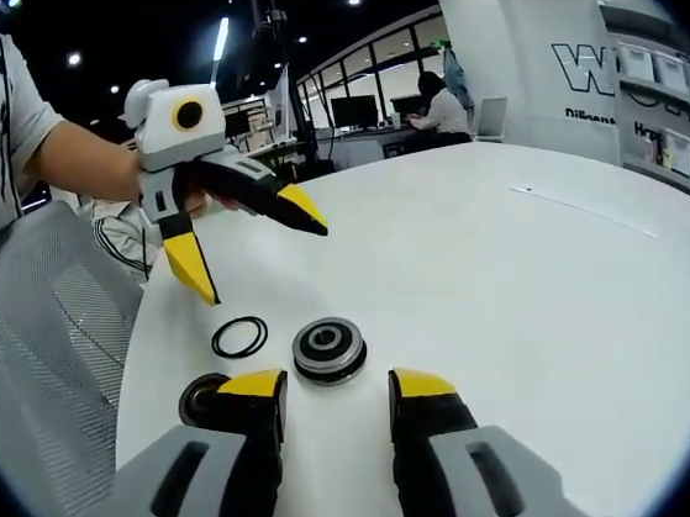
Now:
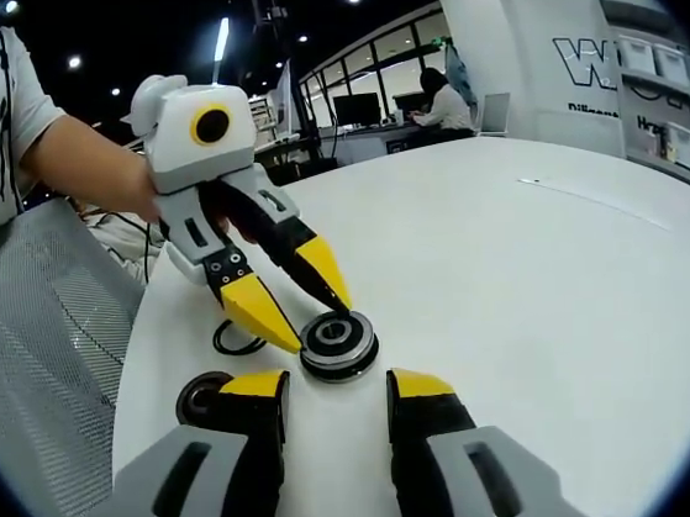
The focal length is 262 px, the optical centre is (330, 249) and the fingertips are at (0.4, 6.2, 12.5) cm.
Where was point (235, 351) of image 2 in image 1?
[232, 354]
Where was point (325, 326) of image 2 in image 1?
[317, 333]
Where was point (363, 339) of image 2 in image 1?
[352, 345]
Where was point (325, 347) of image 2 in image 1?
[316, 352]
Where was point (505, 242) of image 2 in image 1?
[495, 252]
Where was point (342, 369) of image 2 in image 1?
[333, 373]
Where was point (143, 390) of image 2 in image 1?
[144, 391]
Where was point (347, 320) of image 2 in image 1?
[337, 327]
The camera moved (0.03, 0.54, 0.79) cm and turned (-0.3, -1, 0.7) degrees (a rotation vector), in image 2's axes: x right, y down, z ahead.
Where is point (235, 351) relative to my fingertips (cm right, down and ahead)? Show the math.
Same point in image 1: (232, 354)
Lens distortion: too large to triangulate
Depth: about 16.4 cm
Right of the camera: about -6.6 cm
Down from the camera: about 7.1 cm
Offset = (right, down, depth) - fingertips = (-6.6, 7.1, 16.4) - (0.4, 6.2, 12.5) = (-7.0, 0.9, 3.9) cm
Between the fingers? no
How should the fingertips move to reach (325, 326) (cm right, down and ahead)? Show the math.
Same point in image 1: (317, 333)
Lens distortion: small
Without the rotation = (317, 333) rotated by (0.3, 1, -0.7) degrees = (323, 332)
Disparity in y = 332 - 326 = 6 px, too small to triangulate
Depth: about 14.4 cm
Right of the camera: about -0.3 cm
Down from the camera: about 4.4 cm
Offset = (right, down, depth) - fingertips = (-0.3, 4.4, 14.4) - (0.4, 6.2, 12.5) = (-0.7, -1.8, 1.9) cm
Between the fingers? no
